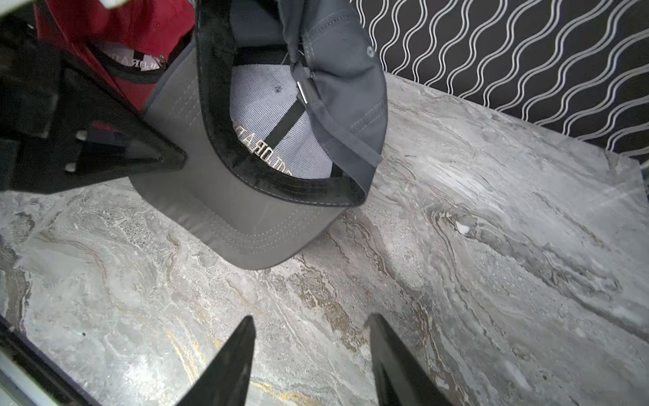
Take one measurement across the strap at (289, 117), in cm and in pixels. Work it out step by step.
Real span: about 5.7 cm
Edge pixels: (268, 145), (302, 103)
Span in the image = sqrt((302 - 268)^2 + (145 - 103)^2) = 54 px
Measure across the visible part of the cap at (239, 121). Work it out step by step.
Real span: about 21.1 cm
Edge pixels: (149, 101), (380, 153)
Span in the image = sqrt((380 - 149)^2 + (153 - 101)^2) = 237 px
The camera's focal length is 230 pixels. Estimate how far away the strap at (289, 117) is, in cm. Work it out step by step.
Distance = focal length * real span / span in the image = 230 * 5.7 / 54 = 24.3 cm
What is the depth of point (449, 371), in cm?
27.7
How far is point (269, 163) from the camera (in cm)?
25.0
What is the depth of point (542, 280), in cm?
33.6
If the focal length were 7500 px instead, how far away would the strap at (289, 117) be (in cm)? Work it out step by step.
Distance = focal length * real span / span in the image = 7500 * 5.7 / 54 = 791.7 cm
